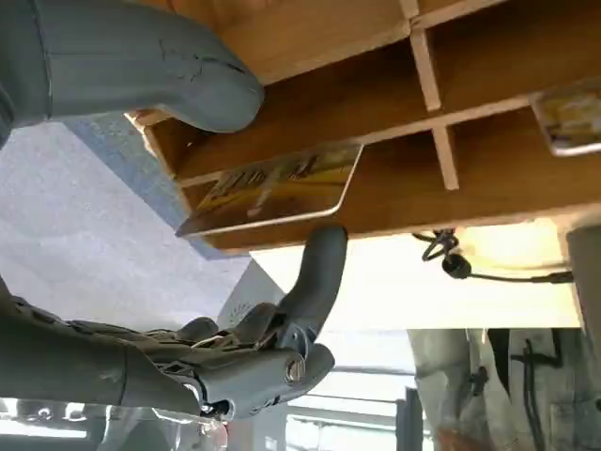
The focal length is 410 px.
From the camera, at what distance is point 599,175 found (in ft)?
0.382

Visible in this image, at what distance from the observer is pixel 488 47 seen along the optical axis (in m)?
0.125

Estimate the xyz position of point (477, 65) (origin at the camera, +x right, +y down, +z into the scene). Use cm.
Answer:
(5.1, -4.6, 12.2)

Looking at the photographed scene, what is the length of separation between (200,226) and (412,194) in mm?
70

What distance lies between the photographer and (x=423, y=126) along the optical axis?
12.0cm

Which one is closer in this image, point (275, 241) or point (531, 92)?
point (531, 92)

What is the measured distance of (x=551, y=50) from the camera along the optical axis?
114 mm

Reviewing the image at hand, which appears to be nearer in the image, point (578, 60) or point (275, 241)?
point (578, 60)

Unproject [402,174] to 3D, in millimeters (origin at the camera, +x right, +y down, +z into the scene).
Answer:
(35, -18, 145)

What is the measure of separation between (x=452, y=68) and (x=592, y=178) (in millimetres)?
49

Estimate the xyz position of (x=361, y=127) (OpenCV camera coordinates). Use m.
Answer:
(0.019, -0.031, 0.129)

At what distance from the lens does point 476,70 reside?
12.1cm

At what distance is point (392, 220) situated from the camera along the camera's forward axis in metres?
0.134

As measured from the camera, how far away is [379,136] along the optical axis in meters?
0.126

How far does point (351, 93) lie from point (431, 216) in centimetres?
5.1

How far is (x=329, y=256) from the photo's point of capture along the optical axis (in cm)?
13.5

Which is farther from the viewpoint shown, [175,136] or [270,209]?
[175,136]

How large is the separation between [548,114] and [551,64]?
23 mm

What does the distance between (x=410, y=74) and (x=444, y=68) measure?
12 millimetres

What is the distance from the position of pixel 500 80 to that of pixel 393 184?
4.4 centimetres

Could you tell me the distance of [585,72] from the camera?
0.103 meters
